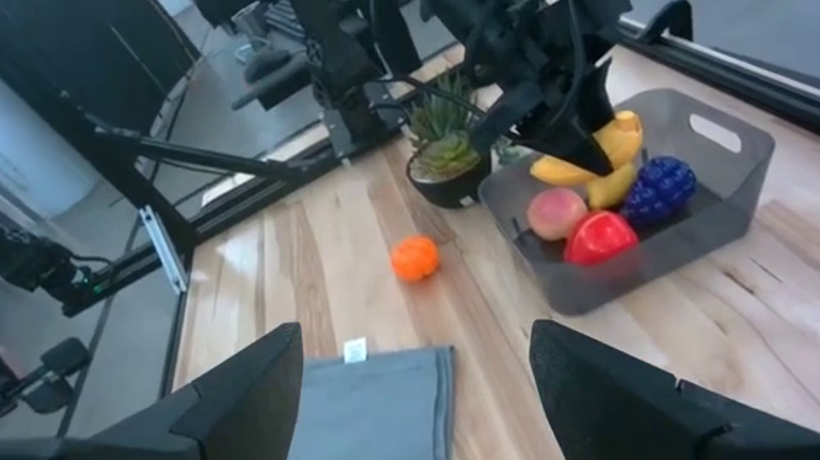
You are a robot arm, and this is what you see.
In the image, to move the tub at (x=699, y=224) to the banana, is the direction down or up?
up
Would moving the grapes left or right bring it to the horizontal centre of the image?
left
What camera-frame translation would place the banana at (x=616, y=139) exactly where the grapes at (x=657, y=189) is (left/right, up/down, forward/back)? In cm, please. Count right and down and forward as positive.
5.6, 3.4, 4.0
